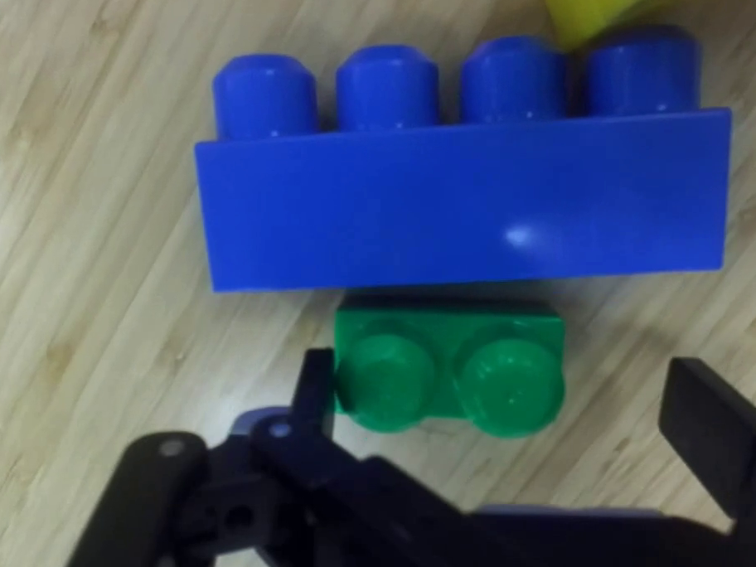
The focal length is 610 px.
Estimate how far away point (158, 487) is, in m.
0.10
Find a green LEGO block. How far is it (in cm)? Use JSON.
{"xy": [457, 361], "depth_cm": 15.6}
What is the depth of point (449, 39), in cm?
16.3
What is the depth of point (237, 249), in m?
0.15
